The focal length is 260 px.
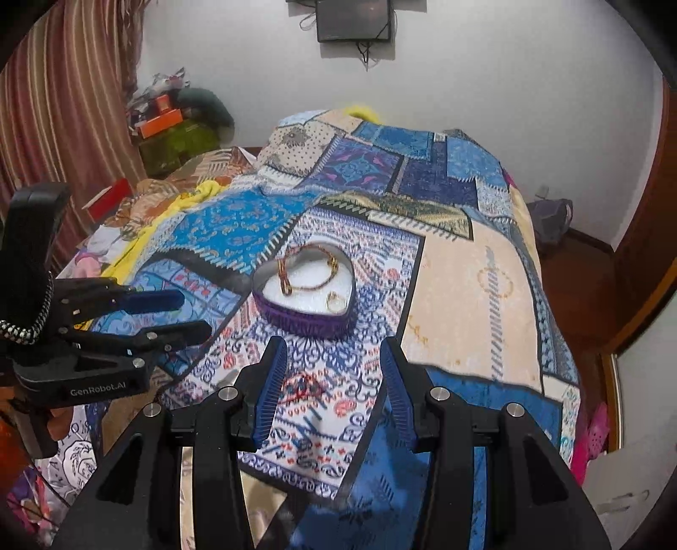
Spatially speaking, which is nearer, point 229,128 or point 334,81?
point 334,81

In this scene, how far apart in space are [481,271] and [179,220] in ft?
1.62

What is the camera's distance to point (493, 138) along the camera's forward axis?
3.623 ft

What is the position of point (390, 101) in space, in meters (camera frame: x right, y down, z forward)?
(0.336, -0.986, 1.180)

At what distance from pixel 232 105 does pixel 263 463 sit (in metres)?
1.95

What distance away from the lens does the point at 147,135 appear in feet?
3.71

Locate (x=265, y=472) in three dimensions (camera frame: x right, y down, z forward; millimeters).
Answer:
(-41, 125, 132)

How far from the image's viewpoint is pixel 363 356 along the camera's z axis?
0.21 m

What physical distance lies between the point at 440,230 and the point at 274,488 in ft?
1.19

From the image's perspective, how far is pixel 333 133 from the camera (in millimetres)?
678

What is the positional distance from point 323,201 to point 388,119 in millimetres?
1228

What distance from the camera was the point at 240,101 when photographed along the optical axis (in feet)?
4.55

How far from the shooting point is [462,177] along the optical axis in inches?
23.34

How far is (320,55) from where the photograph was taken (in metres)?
1.07

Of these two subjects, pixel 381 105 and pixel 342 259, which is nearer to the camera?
pixel 342 259

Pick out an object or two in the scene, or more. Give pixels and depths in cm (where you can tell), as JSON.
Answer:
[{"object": "gold chain", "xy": [303, 271]}, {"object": "patterned bedspread", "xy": [478, 271], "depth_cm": 29.8}, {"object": "gold ring", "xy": [335, 301]}, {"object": "purple heart-shaped box", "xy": [305, 320], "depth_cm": 21.4}, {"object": "red bracelet", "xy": [303, 387]}]

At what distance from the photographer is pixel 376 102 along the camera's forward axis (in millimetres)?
1207

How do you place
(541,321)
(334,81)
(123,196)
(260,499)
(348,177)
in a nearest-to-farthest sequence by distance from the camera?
(260,499) < (541,321) < (348,177) < (123,196) < (334,81)
